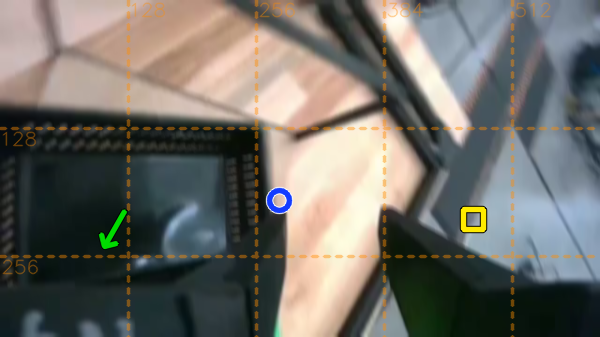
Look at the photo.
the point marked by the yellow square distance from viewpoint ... 1.959 m.
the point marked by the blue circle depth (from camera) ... 0.361 m.
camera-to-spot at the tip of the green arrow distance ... 0.247 m.
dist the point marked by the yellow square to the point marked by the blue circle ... 1.983 m.
